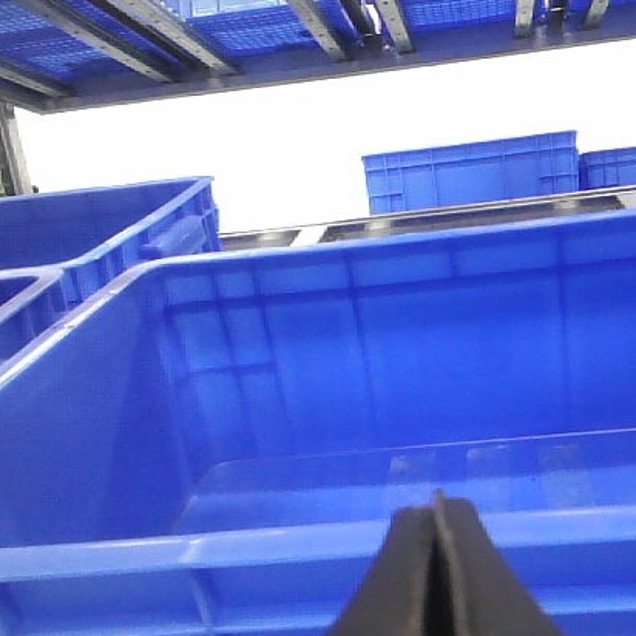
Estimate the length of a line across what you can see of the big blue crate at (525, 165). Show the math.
Physical size ≈ 42.4 cm
Opposite edges: (367, 185), (576, 160)
Apparent size = √((576 − 367)² + (185 − 160)²) = 210 px
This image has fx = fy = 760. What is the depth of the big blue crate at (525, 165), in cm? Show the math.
Distance from the camera = focal length × physical size ÷ apparent size = 760 × 42.4 ÷ 210 = 153.4 cm
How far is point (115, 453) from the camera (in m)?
0.44
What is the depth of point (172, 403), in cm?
52.4
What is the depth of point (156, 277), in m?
0.51
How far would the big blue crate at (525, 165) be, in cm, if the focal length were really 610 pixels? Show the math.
Distance from the camera = focal length × physical size ÷ apparent size = 610 × 42.4 ÷ 210 = 123.2 cm
